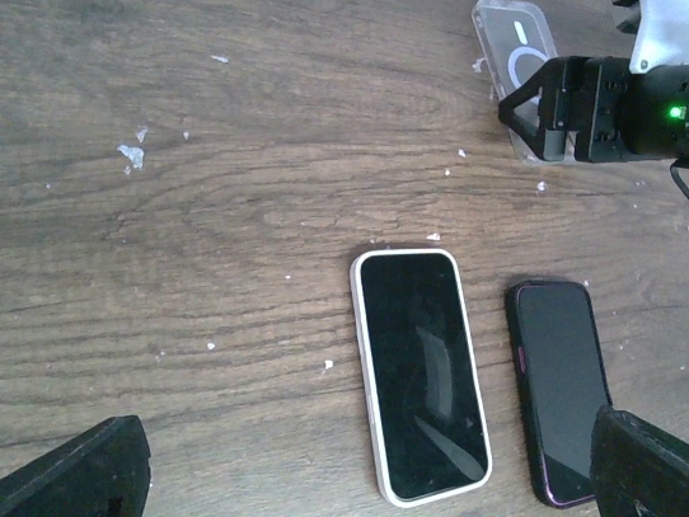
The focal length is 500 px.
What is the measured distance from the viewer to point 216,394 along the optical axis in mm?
269

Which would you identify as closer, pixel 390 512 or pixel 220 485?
pixel 220 485

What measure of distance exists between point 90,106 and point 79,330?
126 mm

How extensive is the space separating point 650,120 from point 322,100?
0.208 metres

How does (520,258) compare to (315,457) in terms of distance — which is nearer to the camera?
(315,457)

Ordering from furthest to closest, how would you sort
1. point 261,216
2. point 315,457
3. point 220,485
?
point 261,216
point 315,457
point 220,485

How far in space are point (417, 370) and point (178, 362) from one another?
0.138 meters

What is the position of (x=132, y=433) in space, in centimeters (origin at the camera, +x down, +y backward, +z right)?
(3.2, -9.1, -3.8)

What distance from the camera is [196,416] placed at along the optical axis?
263 millimetres

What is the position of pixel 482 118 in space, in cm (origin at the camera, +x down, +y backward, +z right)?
(-11.1, -39.1, 11.0)

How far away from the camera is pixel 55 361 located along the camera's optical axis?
247mm

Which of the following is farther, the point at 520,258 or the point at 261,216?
the point at 520,258

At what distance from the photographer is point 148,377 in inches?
10.21

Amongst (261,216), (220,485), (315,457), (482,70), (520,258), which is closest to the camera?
(220,485)

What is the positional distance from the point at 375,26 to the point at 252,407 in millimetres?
286

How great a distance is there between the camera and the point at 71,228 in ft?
0.868

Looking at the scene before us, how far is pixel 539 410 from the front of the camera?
0.330 metres

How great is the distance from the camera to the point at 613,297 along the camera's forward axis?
0.396 meters

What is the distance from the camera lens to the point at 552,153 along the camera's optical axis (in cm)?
33.8

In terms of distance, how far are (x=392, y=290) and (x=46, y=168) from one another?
0.203 metres

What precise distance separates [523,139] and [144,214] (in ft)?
0.882

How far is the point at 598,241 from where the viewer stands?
40.5 cm

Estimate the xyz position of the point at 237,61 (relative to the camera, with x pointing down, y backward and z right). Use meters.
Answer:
(-0.127, -0.324, -0.069)
